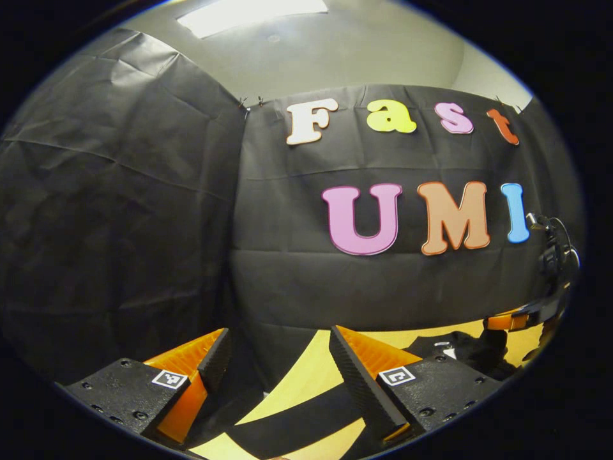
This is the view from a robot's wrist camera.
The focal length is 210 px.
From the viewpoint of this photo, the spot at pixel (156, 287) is 41.9 centimeters away.
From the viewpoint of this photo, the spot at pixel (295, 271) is 79.0 centimeters away.
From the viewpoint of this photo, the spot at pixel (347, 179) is 79.1 centimeters away.
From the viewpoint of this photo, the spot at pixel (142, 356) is 28.6 centimeters away.
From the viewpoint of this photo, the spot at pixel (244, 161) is 98.3 centimeters away.
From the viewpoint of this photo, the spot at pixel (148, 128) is 38.4 centimeters away.
